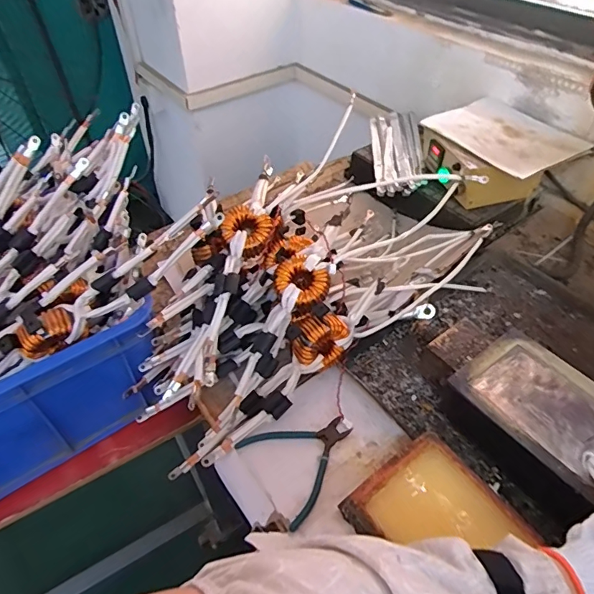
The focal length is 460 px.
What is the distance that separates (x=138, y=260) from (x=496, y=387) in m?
0.471

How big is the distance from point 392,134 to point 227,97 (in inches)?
25.60

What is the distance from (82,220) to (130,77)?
1.138m

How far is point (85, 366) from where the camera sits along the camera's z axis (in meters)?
0.593

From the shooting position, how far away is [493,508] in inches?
18.71

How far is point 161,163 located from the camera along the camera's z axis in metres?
1.734

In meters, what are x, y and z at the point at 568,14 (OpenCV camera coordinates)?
(0.528, -0.549, 0.891)

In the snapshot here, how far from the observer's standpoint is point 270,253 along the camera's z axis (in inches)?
27.87

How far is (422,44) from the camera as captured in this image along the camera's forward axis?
1.116m

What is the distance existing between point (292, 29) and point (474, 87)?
0.675m

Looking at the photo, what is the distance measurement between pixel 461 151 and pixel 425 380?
456 mm

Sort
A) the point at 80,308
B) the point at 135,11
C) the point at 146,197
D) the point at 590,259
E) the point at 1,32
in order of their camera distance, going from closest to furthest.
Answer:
the point at 80,308
the point at 590,259
the point at 1,32
the point at 135,11
the point at 146,197

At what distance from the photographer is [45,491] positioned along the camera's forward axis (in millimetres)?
647

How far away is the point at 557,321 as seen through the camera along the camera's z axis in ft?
2.430

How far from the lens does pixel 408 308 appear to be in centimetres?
68.7

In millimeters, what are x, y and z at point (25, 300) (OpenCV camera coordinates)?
(-353, 5, 595)

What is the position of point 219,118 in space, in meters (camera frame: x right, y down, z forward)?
(-0.253, -0.587, 1.502)

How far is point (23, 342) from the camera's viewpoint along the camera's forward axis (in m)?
0.567

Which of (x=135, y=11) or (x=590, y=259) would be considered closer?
(x=590, y=259)

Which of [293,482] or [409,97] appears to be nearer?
[293,482]

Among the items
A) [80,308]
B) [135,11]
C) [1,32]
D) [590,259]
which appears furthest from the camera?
[135,11]

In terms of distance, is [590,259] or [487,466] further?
[590,259]

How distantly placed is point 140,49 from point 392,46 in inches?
33.25
